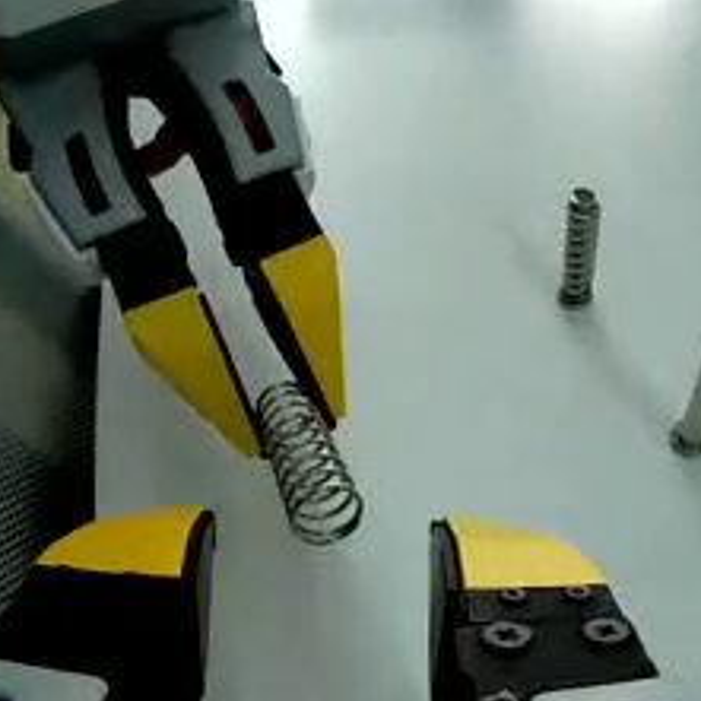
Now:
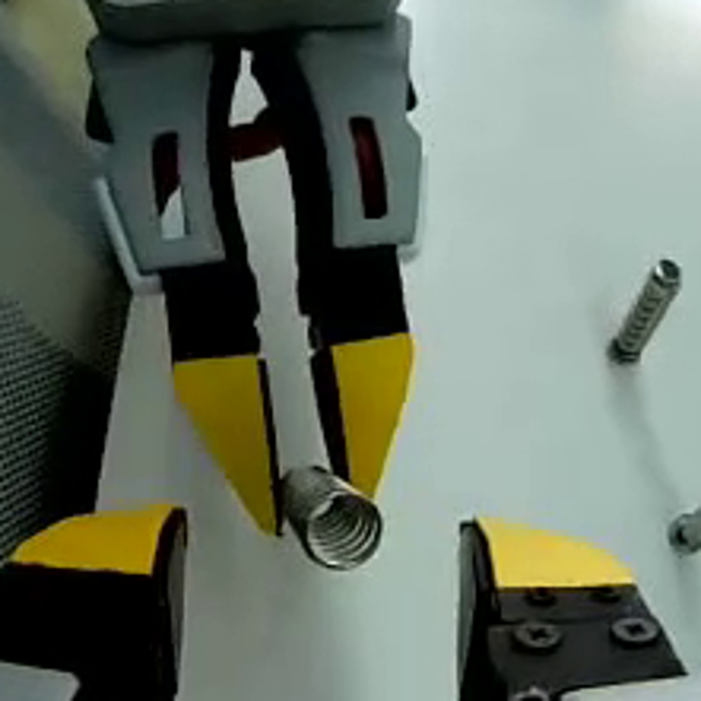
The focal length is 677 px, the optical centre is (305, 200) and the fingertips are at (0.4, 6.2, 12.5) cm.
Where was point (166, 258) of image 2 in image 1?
[97, 231]
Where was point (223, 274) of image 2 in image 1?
[149, 229]
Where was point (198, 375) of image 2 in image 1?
[150, 319]
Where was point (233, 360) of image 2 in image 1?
[176, 297]
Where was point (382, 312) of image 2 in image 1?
[297, 230]
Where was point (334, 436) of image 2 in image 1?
[290, 350]
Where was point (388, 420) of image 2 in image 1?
[332, 317]
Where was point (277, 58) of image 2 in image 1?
[151, 53]
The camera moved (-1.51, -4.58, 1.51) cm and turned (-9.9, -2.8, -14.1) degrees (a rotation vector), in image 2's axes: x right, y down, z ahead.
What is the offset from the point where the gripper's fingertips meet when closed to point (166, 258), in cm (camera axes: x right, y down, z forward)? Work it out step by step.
In image 1: (97, 231)
Lens distortion: small
Corrected for the turn = (97, 231) rotated by (9.9, 2.8, 14.1) degrees = (143, 67)
Shift in y = 67 − 258 = -191 px
Pixels from centre = 67 − 200 = -133 px
Depth = (focal length × move down − pixels from centre × move ahead) ÷ shift = (677 × (-4.58) − (-133) × 1.51) ÷ (-191) = (-3100.66 − (-200.83)) ÷ (-191) = -2899.83 ÷ (-191) = 15.2 cm
Right of the camera = (x − centre x) × depth ÷ focal length = (166 − 305) × 15.2 ÷ 677 = -3.1 cm
Down from the camera = (y − centre y) × depth ÷ focal length = (258 − 200) × 15.2 ÷ 677 = 1.3 cm
From the fingertips = (right, down, depth) − fingertips = (-3.1, 1.3, 15.2) − (0.4, 6.2, 12.5) = (-3.5, -4.9, 2.7) cm
Would the fingertips close on that exact spot? no
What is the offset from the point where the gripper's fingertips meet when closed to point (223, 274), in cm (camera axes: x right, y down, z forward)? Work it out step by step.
In image 1: (149, 229)
Lens distortion: small
Corrected for the turn = (149, 229) rotated by (9.9, 2.8, 14.1) degrees = (194, 78)
Shift in y = 78 − 274 = -196 px
Pixels from centre = 78 − 200 = -122 px
Depth = (focal length × move down − pixels from centre × move ahead) ÷ shift = (677 × (-4.58) − (-122) × 1.51) ÷ (-196) = (-3100.66 − (-184.22)) ÷ (-196) = -2916.44 ÷ (-196) = 14.9 cm
Right of the camera = (x − centre x) × depth ÷ focal length = (223 − 305) × 14.9 ÷ 677 = -1.8 cm
Down from the camera = (y − centre y) × depth ÷ focal length = (274 − 200) × 14.9 ÷ 677 = 1.6 cm
From the fingertips = (right, down, depth) − fingertips = (-1.8, 1.6, 14.9) − (0.4, 6.2, 12.5) = (-2.2, -4.6, 2.4) cm
Would the fingertips close on that exact spot? no
